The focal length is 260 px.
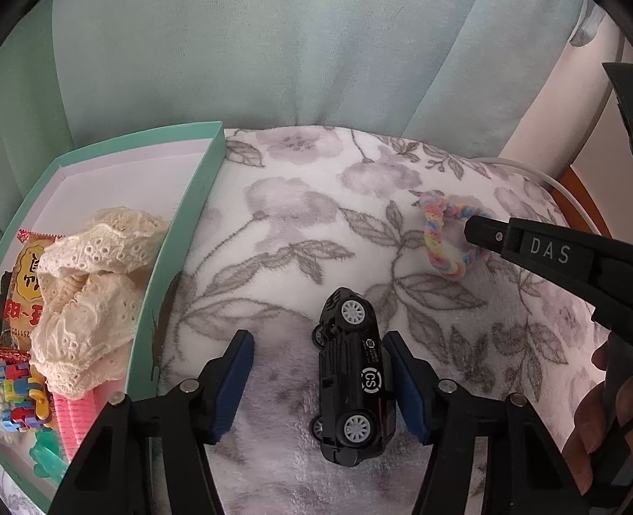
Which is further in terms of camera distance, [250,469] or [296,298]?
[296,298]

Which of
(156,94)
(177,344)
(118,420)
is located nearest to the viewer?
(118,420)

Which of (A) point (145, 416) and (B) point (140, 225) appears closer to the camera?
(A) point (145, 416)

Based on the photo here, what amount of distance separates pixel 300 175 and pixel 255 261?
0.274ft

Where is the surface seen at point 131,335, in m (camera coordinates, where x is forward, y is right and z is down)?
(0.090, -0.083, 0.034)

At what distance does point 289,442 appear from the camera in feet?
0.32

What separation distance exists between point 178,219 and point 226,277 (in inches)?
1.71

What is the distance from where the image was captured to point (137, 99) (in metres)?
0.17

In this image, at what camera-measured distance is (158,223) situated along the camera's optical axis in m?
0.14

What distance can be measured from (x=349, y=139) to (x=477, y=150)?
150 millimetres

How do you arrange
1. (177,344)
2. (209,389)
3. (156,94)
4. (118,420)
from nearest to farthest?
(118,420), (209,389), (177,344), (156,94)

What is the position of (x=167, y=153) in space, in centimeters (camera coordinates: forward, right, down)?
(20.2, -14.0, -9.9)

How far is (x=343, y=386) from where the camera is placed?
0.08 m

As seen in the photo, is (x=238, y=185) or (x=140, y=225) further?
(x=238, y=185)

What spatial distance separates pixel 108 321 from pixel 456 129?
1.020ft

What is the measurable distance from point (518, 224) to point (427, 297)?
0.225ft

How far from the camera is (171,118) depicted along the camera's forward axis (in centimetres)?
19.9

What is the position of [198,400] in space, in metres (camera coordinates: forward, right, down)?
(0.068, -0.038, 0.046)

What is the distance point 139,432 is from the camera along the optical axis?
0.173ft

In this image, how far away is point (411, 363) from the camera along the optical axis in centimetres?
8.6

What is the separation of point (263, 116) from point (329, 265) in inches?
6.31

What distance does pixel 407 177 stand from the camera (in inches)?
8.08

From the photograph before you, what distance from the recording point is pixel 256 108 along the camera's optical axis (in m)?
0.21
